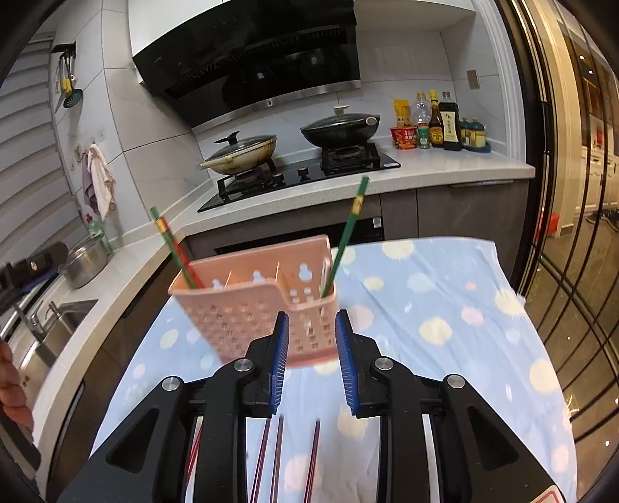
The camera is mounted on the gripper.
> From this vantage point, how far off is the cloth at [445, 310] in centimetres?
~30.5 centimetres
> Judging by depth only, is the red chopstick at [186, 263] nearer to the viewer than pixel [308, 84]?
yes
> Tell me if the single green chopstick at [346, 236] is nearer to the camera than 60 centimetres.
yes
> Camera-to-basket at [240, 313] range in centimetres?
~24.2 centimetres
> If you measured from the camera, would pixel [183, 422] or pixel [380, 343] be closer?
pixel [183, 422]
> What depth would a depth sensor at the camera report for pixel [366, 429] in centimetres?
~20.3 centimetres
